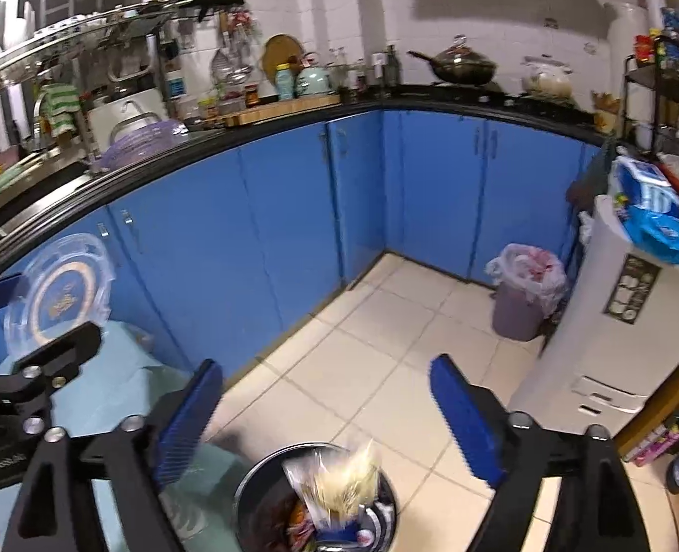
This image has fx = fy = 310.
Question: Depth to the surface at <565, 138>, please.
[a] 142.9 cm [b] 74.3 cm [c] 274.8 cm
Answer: [b] 74.3 cm

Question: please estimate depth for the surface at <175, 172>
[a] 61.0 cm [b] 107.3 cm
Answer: [a] 61.0 cm

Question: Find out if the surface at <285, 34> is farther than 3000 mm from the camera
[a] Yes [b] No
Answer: [b] No

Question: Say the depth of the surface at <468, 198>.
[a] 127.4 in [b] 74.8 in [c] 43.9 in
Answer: [c] 43.9 in

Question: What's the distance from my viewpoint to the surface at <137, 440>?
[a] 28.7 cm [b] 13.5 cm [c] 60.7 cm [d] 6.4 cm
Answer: [d] 6.4 cm

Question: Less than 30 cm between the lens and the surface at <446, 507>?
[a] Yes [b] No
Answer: [b] No

